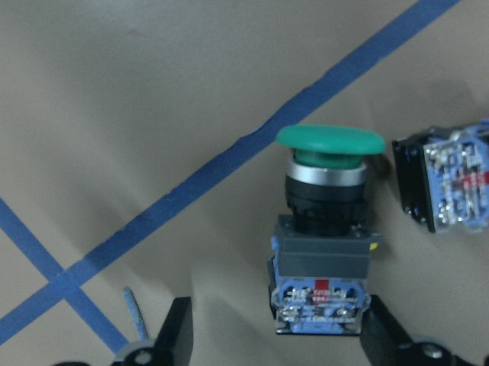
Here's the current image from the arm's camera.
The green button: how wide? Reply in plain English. 1.4 cm, roughly.
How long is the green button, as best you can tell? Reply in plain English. My estimate is 3.5 cm.
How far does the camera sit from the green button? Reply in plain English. Estimated at 11.6 cm.
